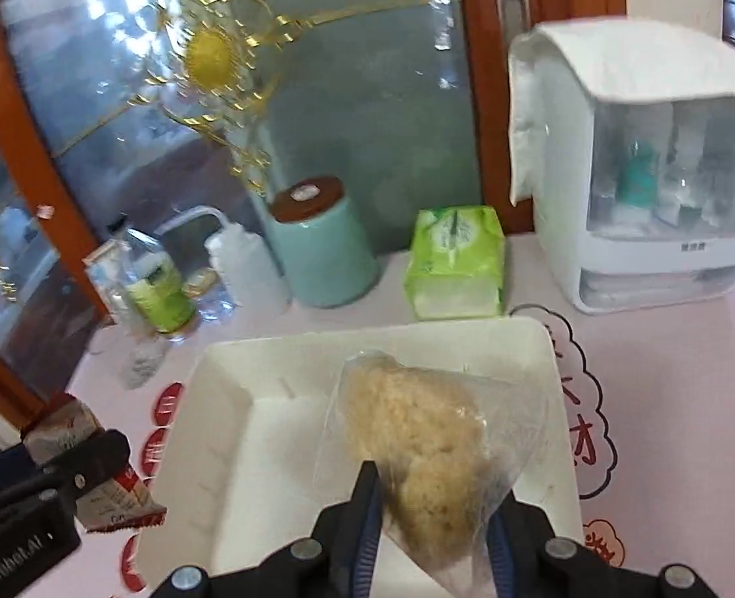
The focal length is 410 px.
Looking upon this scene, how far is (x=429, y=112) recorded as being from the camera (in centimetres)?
46.5

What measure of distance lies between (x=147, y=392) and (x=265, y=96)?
16.02 inches

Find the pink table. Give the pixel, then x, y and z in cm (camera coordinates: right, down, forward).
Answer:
(726, 441), at (32.2, 11.6, 23.8)

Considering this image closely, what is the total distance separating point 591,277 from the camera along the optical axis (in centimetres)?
35.4

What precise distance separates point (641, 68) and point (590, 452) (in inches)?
12.56

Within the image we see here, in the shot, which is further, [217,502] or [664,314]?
[664,314]

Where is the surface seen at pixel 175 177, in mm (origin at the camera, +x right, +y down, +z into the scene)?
(-272, -177, 505)

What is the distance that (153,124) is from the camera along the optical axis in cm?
45.0

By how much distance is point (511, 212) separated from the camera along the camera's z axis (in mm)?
511

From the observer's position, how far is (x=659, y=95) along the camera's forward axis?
21.0 cm

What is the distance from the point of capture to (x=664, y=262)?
30.5 centimetres

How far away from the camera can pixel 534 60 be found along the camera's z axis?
1.039 feet

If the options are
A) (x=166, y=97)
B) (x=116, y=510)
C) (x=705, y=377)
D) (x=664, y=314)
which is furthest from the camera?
(x=166, y=97)

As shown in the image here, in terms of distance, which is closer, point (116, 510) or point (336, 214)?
point (116, 510)

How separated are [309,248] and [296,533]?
0.29 metres

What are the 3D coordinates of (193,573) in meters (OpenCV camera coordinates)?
(-0.038, 0.052, 0.062)

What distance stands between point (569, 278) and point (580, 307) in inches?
1.55

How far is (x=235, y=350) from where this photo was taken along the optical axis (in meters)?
0.37
